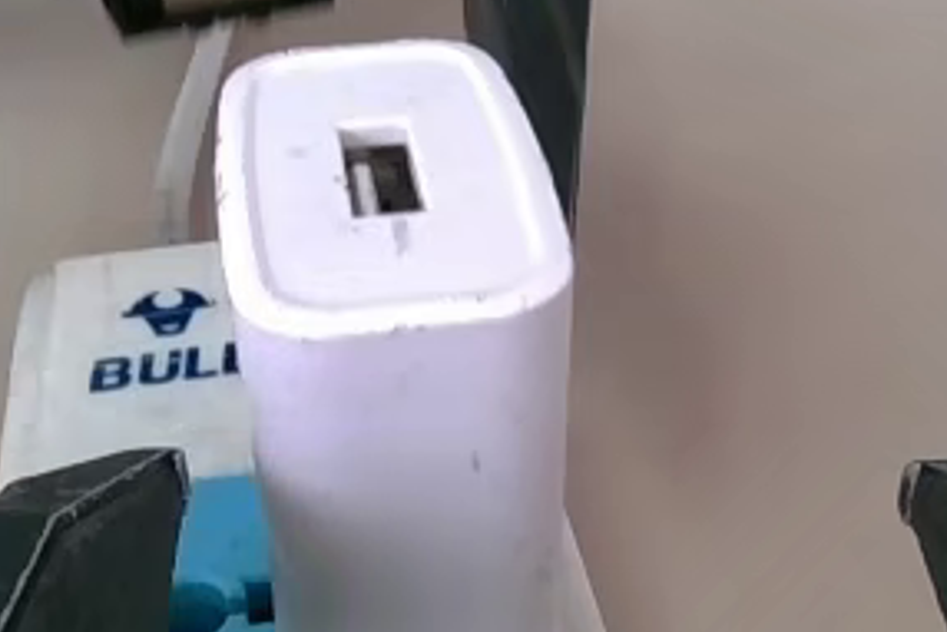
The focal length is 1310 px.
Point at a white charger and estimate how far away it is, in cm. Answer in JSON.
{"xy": [385, 392], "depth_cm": 8.8}
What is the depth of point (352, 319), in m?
0.085
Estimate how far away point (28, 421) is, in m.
0.140
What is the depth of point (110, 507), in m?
0.093
